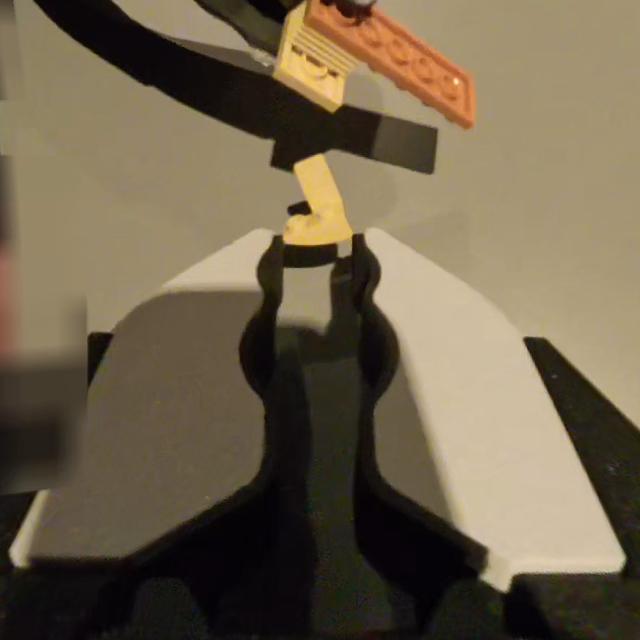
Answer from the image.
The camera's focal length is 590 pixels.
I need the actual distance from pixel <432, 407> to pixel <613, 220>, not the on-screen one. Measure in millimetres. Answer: 118 mm
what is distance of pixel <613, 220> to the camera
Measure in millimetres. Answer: 169 mm
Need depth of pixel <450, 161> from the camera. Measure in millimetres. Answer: 176 mm
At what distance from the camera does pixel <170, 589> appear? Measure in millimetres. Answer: 62 mm
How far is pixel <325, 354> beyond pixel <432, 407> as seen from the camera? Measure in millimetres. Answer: 83 mm
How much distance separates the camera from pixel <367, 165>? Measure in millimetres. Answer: 178 mm
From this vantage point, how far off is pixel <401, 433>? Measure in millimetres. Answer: 79 mm
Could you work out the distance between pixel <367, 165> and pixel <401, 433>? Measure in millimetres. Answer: 117 mm
